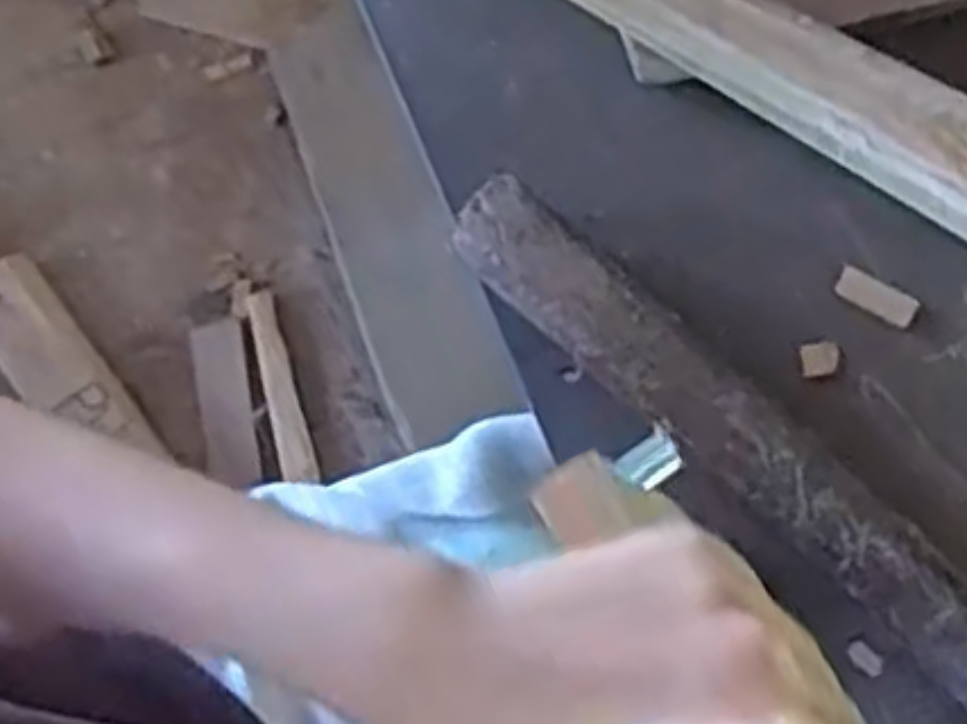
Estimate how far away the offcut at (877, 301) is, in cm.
55.8
